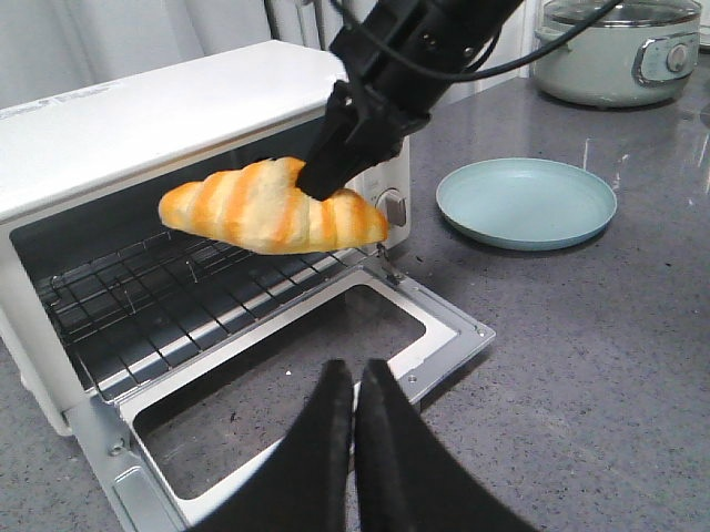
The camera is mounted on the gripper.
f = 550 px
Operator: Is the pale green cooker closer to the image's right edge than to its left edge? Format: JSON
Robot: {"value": "yes"}
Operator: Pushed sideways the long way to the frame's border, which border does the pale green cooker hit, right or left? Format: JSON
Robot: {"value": "left"}
